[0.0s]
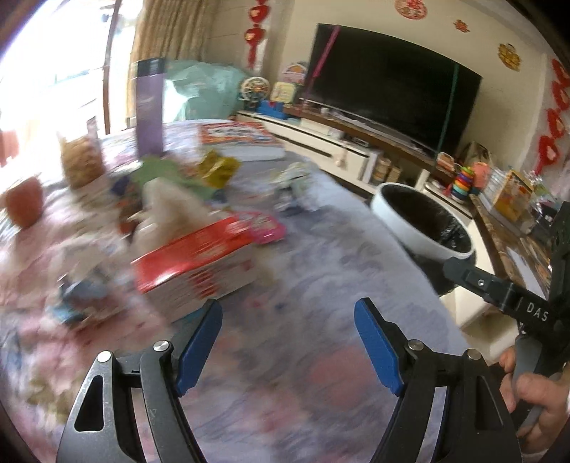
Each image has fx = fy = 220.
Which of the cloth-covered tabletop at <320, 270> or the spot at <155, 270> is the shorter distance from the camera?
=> spot at <155, 270>
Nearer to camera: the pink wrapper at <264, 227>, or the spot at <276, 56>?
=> pink wrapper at <264, 227>
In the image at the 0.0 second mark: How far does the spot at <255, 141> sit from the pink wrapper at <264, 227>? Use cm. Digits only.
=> 23.6
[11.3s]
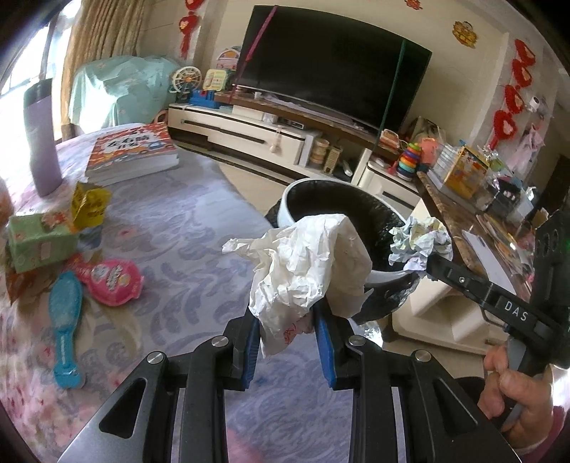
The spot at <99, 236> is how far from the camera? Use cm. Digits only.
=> 17.8
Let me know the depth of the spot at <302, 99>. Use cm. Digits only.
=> 121.1
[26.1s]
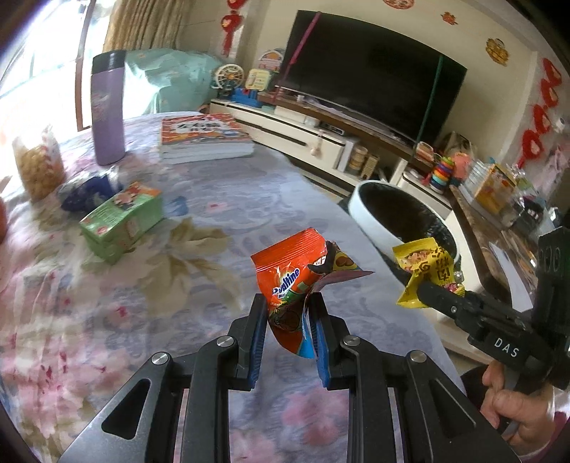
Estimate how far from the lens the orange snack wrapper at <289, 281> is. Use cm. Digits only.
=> 10.4
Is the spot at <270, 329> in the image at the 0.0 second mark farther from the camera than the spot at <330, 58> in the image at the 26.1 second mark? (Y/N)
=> N.
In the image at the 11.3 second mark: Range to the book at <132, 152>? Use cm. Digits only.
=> 26.2
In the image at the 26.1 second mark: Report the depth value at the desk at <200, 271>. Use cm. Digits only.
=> 18.0
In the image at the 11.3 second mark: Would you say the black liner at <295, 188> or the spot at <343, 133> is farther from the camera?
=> spot at <343, 133>
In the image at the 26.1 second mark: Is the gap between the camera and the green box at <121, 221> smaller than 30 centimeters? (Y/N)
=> Y.
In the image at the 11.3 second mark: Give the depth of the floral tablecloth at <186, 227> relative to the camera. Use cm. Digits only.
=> 21.9
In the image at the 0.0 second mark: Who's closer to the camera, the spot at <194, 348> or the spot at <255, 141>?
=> spot at <194, 348>
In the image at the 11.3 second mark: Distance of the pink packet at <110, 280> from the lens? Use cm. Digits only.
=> 13.8
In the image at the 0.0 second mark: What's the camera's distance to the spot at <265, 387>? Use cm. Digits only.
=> 12.2
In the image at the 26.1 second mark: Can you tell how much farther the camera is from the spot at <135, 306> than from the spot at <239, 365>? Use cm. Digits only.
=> 7.4
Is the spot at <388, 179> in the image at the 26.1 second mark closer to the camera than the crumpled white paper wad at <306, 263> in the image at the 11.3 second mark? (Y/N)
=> N.
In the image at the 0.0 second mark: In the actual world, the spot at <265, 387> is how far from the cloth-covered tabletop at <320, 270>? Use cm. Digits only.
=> 12.3
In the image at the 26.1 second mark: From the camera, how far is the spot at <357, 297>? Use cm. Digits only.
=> 20.2
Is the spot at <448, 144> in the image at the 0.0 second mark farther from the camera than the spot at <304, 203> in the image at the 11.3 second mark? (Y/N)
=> Y.
